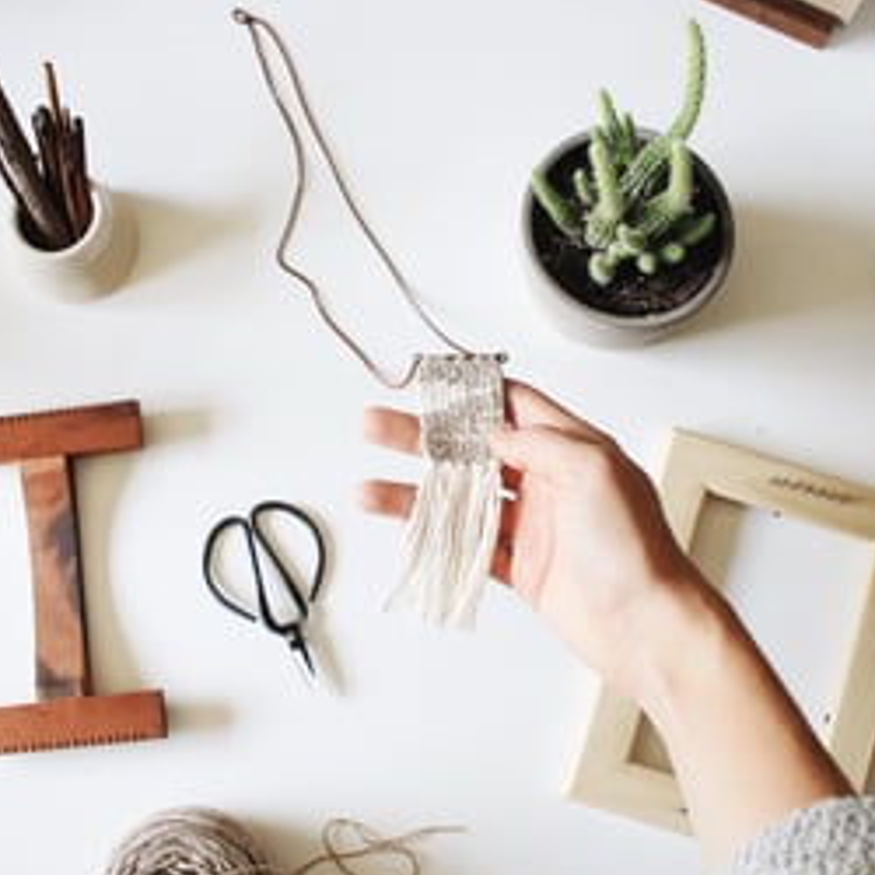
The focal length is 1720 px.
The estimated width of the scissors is 0.070 m.
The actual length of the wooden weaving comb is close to 0.201 m.
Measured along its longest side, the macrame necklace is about 0.369 m.
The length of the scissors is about 0.107 m.
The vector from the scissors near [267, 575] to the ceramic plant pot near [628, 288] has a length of 0.273 m.
